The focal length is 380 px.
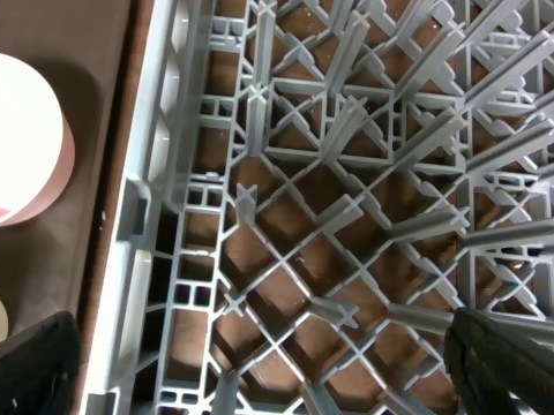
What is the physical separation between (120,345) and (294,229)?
142mm

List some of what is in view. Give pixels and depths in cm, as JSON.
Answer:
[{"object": "dishwasher rack", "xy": [353, 173], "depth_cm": 27.6}]

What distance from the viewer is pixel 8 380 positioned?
6.7 cm

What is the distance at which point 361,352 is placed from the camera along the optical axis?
0.242m

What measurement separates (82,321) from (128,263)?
118 mm

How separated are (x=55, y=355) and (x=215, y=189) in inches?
7.20

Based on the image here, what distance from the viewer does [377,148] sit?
27.9cm

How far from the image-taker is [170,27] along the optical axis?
0.196 m

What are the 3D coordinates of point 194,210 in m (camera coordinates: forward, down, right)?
(0.256, 0.002, -0.057)

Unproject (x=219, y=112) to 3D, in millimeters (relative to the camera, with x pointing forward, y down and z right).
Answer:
(274, -70, -42)

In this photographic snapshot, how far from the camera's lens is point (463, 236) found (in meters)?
0.267

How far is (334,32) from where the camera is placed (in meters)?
0.295

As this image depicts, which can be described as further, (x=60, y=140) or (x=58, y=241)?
(x=58, y=241)

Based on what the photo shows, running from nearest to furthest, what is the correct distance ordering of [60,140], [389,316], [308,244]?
[60,140] → [389,316] → [308,244]

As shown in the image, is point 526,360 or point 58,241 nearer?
point 526,360

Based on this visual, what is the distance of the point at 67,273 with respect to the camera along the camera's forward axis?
253 millimetres

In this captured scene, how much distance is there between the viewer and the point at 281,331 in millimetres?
254

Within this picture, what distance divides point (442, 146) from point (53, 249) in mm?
291
